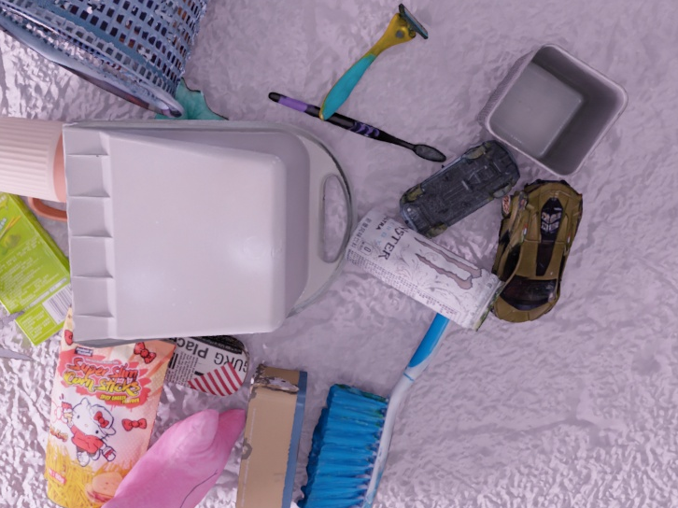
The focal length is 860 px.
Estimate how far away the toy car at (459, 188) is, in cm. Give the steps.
Edges: (404, 221), (512, 156)
Actual size ≈ 12.3 cm
Size in the image = √((512 - 404)² + (221 - 156)²) = 126 px
Distance = focal length · actual size / size in the image = 860 · 12.3 / 126 = 84.0 cm
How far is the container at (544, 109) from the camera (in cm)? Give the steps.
Edges: (504, 77), (599, 140)
Actual size ≈ 10.4 cm
Size in the image = √((599 - 504)² + (140 - 77)²) = 114 px
Distance = focal length · actual size / size in the image = 860 · 10.4 / 114 = 78.5 cm
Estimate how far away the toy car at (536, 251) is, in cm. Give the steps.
Edges: (546, 179), (525, 321)
Actual size ≈ 13.8 cm
Size in the image = √((546 - 525)² + (321 - 179)²) = 144 px
Distance = focal length · actual size / size in the image = 860 · 13.8 / 144 = 82.4 cm
